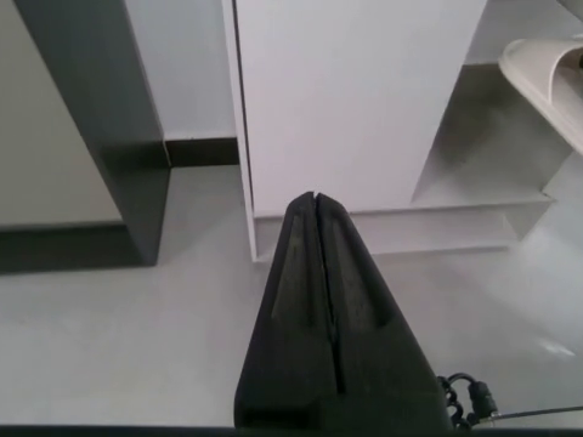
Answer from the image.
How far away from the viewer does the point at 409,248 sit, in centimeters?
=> Looks like 73.1 centimeters.
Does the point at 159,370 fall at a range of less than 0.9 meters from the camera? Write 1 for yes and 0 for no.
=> 1
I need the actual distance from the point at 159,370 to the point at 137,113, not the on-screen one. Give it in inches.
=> Straight line: 16.7 inches.
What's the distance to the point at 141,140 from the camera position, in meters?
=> I'd say 0.686 meters.
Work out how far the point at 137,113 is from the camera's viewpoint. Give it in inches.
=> I'd say 26.4 inches.
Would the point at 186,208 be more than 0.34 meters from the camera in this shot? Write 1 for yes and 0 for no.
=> 1
